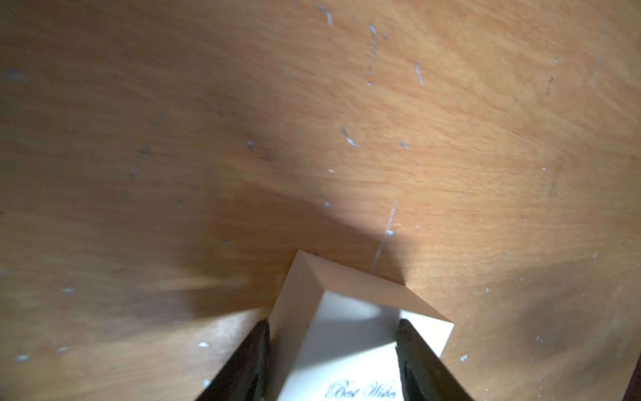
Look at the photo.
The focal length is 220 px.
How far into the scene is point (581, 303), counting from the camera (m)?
0.267m.
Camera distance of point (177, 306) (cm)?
I'd estimate 9.3cm.
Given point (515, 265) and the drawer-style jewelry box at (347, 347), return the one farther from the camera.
I'd go with point (515, 265).
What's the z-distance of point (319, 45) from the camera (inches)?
Roughly 3.7in.
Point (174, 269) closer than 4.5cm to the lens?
nope
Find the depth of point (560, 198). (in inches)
Roughly 7.9in.
